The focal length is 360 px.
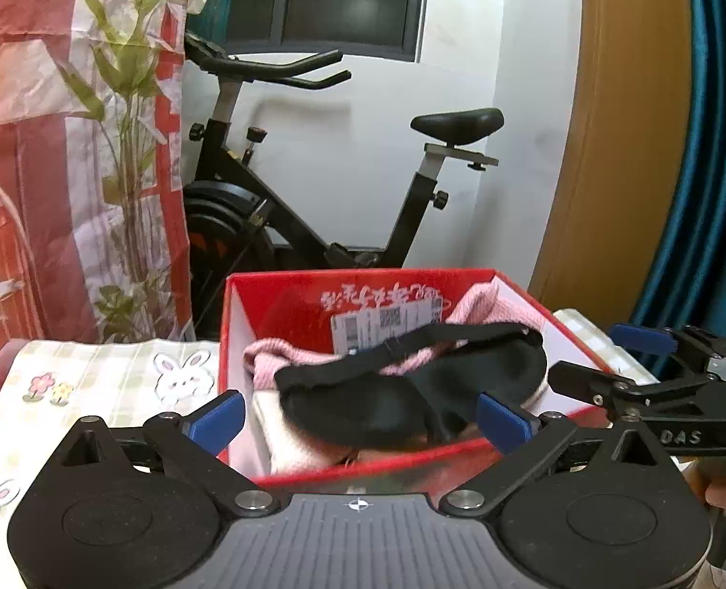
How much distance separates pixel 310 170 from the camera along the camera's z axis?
1.17 m

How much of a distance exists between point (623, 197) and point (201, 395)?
0.82 metres

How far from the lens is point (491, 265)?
1097 mm

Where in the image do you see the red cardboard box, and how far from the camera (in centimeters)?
[365, 291], 37.3 centimeters

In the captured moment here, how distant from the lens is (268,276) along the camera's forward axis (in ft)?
1.11

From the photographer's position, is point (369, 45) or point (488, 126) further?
point (369, 45)

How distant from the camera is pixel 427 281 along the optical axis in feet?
1.28

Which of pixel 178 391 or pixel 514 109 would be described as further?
pixel 514 109

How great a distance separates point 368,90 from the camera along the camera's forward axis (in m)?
1.05

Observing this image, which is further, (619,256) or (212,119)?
(212,119)

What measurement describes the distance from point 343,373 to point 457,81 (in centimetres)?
113.7

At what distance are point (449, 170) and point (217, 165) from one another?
29.81 inches

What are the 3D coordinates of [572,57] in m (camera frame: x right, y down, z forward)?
(0.476, -0.548, 0.581)

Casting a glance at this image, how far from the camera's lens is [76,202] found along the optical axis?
444 mm

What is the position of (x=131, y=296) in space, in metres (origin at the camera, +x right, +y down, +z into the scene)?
(-0.492, 0.000, 0.652)

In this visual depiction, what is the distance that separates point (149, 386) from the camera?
34.4cm

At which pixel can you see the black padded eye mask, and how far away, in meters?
(413, 392), 0.264 meters

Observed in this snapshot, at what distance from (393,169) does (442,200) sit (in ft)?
1.01

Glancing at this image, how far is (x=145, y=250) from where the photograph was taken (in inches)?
27.17
